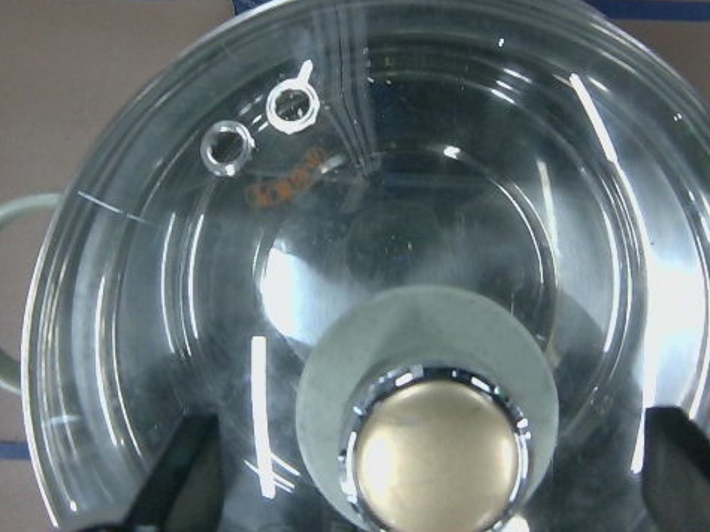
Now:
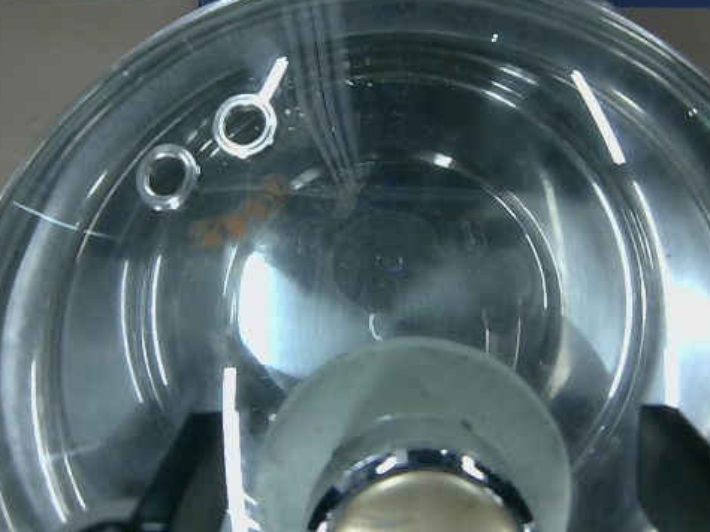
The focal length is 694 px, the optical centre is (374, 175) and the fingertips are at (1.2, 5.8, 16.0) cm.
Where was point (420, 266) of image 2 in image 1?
[431, 247]
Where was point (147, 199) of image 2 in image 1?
[208, 165]
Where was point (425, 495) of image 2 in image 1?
[440, 399]
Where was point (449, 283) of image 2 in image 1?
[456, 262]
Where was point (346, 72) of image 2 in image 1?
[367, 70]
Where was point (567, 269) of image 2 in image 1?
[561, 253]
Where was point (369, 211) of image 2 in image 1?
[385, 196]
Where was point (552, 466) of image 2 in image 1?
[543, 395]
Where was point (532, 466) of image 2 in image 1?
[527, 394]
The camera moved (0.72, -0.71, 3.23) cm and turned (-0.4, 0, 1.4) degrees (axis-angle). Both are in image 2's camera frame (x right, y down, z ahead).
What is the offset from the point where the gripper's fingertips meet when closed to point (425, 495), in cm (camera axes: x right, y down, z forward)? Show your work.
In image 1: (440, 399)
Lens distortion: small
Without the rotation = (440, 399) rotated by (0.4, 0, -1.4) degrees = (445, 392)
Parallax in y = 392 - 495 = -103 px
Pixels from centre = 392 - 175 = 217 px
Depth = (focal length * move down - pixels from centre * move ahead) / parallax = (694 * (-0.71) - 217 * 3.23) / (-103) = (-492.74 - 700.91) / (-103) = -1193.65 / (-103) = 11.6 cm
Right of the camera = (x - centre x) * depth / focal length = (425 - 374) * 11.6 / 694 = 0.9 cm
Down from the camera = (y - centre y) * depth / focal length = (495 - 175) * 11.6 / 694 = 5.3 cm
From the fingertips = (right, down, depth) - fingertips = (0.9, 5.3, 11.6) - (1.2, 5.8, 16.0) = (-0.3, -0.5, -4.4) cm
Between the fingers? maybe
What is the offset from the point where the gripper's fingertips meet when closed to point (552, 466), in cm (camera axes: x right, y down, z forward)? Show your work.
In image 1: (543, 395)
Lens distortion: small
Without the rotation = (543, 395) rotated by (0.4, 0, -1.4) degrees = (548, 385)
Parallax in y = 385 - 466 = -81 px
Pixels from centre = 385 - 175 = 210 px
Depth = (focal length * move down - pixels from centre * move ahead) / parallax = (694 * (-0.71) - 210 * 3.23) / (-81) = (-492.74 - 678.3) / (-81) = -1171.04 / (-81) = 14.5 cm
Right of the camera = (x - centre x) * depth / focal length = (552 - 374) * 14.5 / 694 = 3.7 cm
Down from the camera = (y - centre y) * depth / focal length = (466 - 175) * 14.5 / 694 = 6.1 cm
From the fingertips = (right, down, depth) - fingertips = (3.7, 6.1, 14.5) - (1.2, 5.8, 16.0) = (2.5, 0.3, -1.5) cm
Between the fingers? maybe
